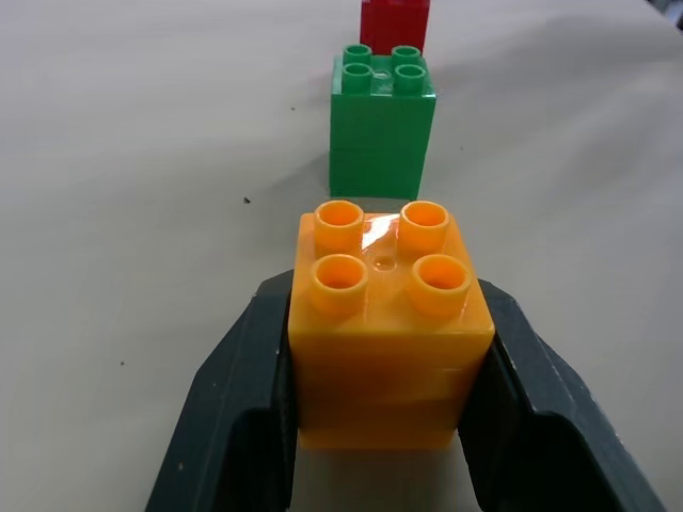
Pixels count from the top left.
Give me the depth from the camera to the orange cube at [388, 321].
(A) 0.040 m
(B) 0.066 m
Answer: B
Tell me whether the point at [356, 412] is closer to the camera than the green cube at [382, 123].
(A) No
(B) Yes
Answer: B
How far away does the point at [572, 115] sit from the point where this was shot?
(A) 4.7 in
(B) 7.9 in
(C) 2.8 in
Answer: B
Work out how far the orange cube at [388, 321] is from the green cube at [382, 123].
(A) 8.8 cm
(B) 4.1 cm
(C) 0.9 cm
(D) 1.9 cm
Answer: A
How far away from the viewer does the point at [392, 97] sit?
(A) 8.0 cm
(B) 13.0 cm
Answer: B
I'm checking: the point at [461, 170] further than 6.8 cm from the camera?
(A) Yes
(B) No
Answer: A
